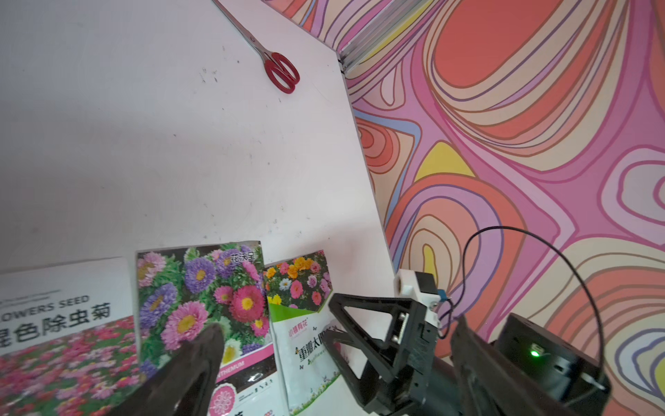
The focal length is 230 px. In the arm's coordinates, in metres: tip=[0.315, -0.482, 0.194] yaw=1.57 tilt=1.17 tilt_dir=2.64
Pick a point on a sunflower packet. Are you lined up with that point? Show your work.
Sunflower packet: pixel (299, 285)
Spot straight below the gripper: (180, 333)
Error right in the picture ~ 0.120 m
Error up in the picture ~ 0.050 m
Picture right, in the arm's axes = (cos(yaw), sin(yaw)) = (cos(1.57), sin(1.57)) = (0.001, 1.000)
Picture up, in the arm's axes = (-sin(yaw), cos(yaw)) = (-1.000, 0.001)
Move = error right * picture right + error up * picture up = 0.120 * (0.001, 1.000) + 0.050 * (-1.000, 0.001) = (-0.050, 0.120) m
Target = tip + move = (0.315, -0.482) + (-0.050, 0.120) = (0.265, -0.362) m
Length of the move = sqrt((-0.050)**2 + 0.120**2) = 0.130 m
Lined up (within 0.02 m)? 0.130 >= 0.02, so no
